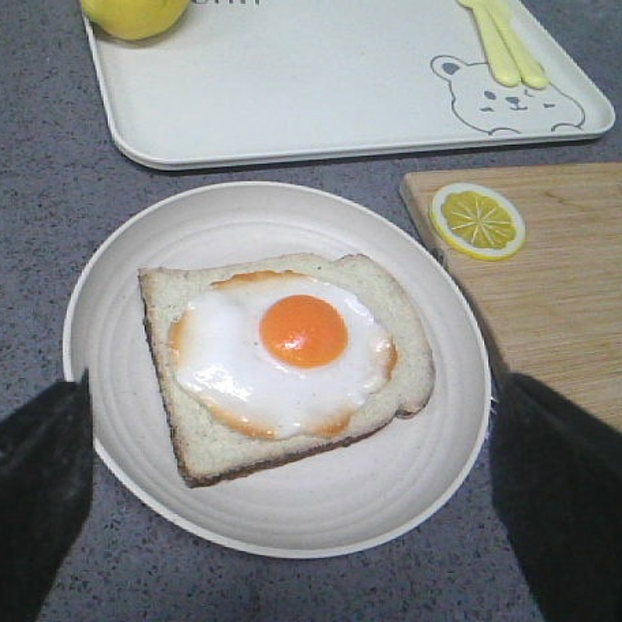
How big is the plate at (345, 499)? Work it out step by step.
Actual size ≈ 19.5 cm
Edges: (70, 300), (481, 437)
Apparent size = √((481 − 70)² + (437 − 300)²) = 433 px
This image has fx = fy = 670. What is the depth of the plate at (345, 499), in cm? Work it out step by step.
Depth = focal length × actual size / apparent size = 670 × 19.5 / 433 = 30.2 cm
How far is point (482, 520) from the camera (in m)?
0.306
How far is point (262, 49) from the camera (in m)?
0.497
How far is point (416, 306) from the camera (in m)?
0.355
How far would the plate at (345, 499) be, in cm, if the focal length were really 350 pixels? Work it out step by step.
Depth = focal length × actual size / apparent size = 350 × 19.5 / 433 = 15.8 cm
